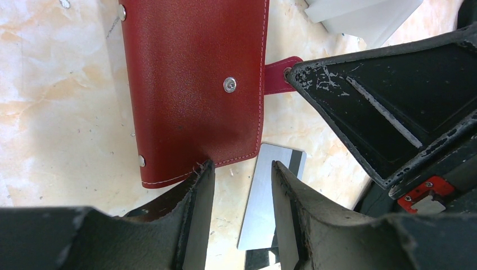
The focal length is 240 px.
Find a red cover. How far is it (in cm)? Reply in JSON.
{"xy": [194, 40], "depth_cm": 12.3}
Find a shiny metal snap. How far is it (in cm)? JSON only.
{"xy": [229, 82], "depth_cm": 14.0}
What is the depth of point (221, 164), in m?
0.154
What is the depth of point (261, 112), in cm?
16.1
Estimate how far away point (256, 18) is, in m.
0.138
